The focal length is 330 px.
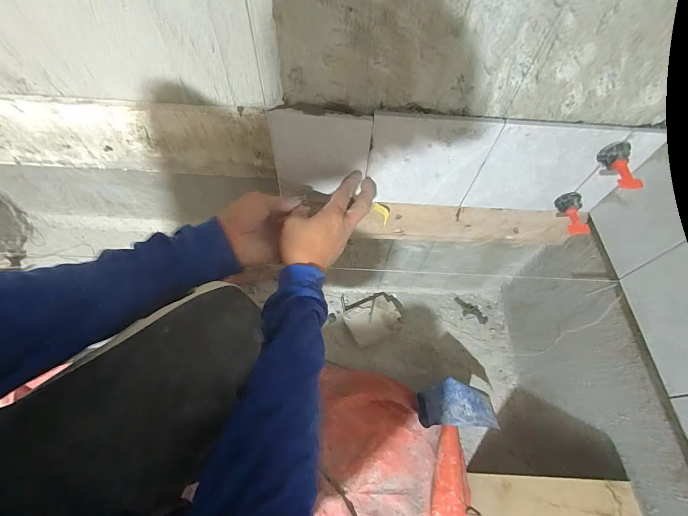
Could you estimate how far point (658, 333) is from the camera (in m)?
0.40

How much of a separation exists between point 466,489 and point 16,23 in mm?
1077

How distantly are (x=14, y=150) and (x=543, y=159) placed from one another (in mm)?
951

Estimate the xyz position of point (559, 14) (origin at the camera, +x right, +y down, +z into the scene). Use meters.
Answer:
(0.194, -0.219, 0.298)

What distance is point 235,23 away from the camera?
47.6cm

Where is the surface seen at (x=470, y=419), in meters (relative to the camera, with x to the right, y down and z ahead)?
(0.228, 0.292, 0.599)

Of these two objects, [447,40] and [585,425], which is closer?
[447,40]

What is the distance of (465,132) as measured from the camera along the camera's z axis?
0.38 meters

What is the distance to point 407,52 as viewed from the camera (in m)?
0.33

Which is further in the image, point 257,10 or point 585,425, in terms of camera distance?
point 585,425

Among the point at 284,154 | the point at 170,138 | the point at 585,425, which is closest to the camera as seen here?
the point at 284,154

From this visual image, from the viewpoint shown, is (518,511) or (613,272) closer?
(613,272)

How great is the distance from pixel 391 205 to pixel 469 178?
0.381 ft

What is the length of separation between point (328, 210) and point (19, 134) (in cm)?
67.2

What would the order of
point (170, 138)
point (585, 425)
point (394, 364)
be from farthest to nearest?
1. point (394, 364)
2. point (170, 138)
3. point (585, 425)

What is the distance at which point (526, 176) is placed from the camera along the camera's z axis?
1.453 ft

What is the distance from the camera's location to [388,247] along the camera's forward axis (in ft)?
2.11

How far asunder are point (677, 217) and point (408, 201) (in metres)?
0.32

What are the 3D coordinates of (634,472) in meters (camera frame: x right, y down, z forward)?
(0.385, 0.284, 0.438)

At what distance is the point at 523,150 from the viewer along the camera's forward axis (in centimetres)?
40.6

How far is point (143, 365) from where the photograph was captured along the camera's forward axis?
0.29 meters

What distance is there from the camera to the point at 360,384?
69.6 centimetres

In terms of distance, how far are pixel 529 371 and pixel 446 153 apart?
1.676 feet
